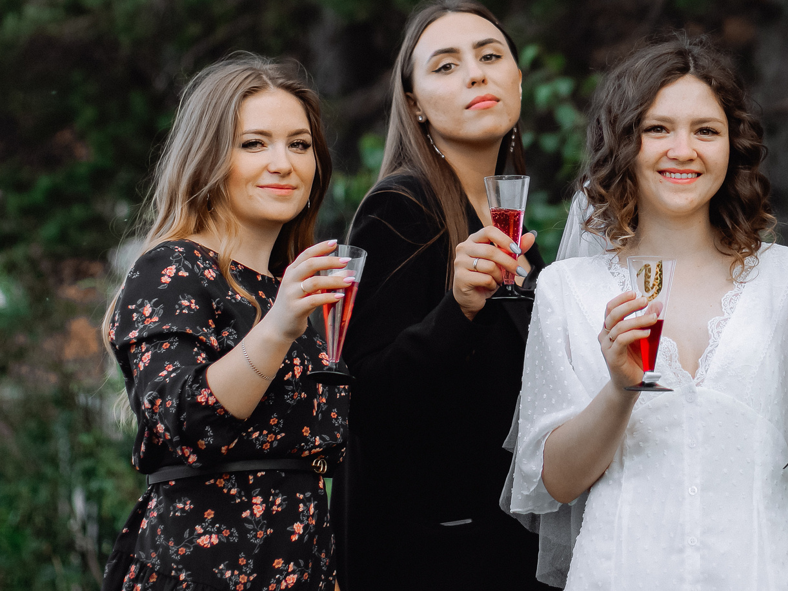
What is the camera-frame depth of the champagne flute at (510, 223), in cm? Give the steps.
Edge pixels: (511, 174), (511, 288)
Actual size across the view ≈ 15.0 cm
Size in the image = 288 - 174 = 114 px
Focal length ≈ 3440 px
Distance from the camera = focal length · actual size / size in the image = 3440 · 15.0 / 114 = 452.6 cm
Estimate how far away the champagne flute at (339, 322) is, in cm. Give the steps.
Edge pixels: (349, 245), (322, 380)
Actual size across the view ≈ 17.1 cm
Size in the image = √((349 - 322)² + (380 - 245)²) = 138 px
Distance from the camera = focal length · actual size / size in the image = 3440 · 17.1 / 138 = 426.3 cm
